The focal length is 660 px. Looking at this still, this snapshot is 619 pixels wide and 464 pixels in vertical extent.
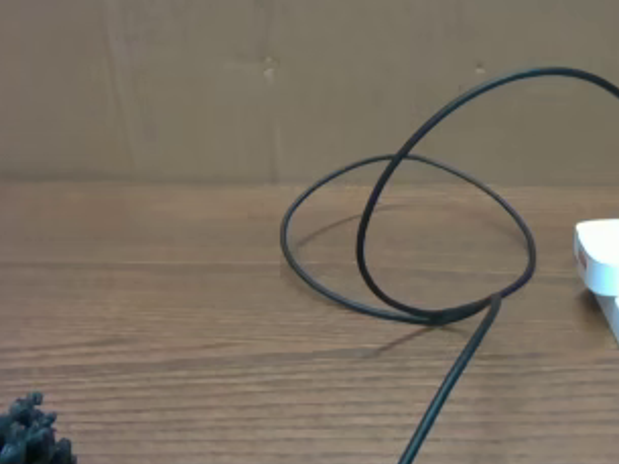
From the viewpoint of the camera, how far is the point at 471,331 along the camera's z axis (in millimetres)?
415

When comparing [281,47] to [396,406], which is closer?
[396,406]

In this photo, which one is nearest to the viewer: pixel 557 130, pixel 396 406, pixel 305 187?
pixel 396 406

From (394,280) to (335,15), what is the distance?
25.0cm

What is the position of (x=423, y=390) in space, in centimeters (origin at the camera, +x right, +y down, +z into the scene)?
(6.5, 9.0, 37.2)

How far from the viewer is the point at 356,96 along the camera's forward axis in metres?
0.61

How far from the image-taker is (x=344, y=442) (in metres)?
0.34

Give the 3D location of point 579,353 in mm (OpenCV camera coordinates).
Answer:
(164, 74, 384)

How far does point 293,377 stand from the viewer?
39.4 centimetres

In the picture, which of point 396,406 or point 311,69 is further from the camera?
point 311,69

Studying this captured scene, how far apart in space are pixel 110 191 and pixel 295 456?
40.7cm

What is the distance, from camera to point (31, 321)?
1.568 feet

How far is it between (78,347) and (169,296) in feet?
0.23

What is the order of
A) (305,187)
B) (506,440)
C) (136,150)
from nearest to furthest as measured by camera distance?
1. (506,440)
2. (305,187)
3. (136,150)

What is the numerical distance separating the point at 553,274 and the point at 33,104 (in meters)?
0.52

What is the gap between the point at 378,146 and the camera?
2.052ft

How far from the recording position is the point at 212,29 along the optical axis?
0.61 m

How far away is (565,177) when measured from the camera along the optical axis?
59.7 cm

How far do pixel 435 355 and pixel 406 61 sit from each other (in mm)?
293

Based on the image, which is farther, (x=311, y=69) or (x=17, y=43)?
(x=17, y=43)

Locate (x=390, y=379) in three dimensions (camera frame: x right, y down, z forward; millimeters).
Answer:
(48, 86, 382)

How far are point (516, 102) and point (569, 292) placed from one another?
0.691 ft

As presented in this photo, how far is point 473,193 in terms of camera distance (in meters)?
0.60
